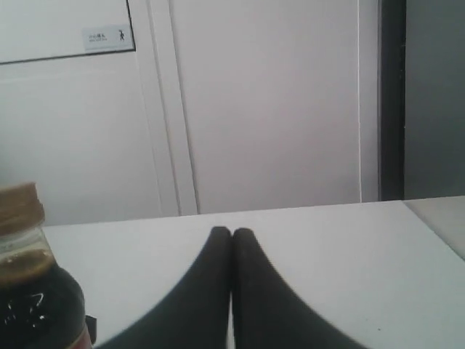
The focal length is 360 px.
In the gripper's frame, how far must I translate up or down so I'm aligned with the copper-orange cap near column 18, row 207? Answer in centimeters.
You'd move 3.5 centimeters down.
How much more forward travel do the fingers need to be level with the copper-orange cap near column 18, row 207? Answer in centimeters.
10.1 centimeters ahead.
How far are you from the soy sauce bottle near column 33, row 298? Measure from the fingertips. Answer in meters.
I estimate 0.177 meters.
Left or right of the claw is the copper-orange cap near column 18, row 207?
Looks like left.
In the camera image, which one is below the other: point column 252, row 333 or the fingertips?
In the camera image, point column 252, row 333 is below the fingertips.
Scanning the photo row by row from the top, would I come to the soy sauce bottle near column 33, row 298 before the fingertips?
No.
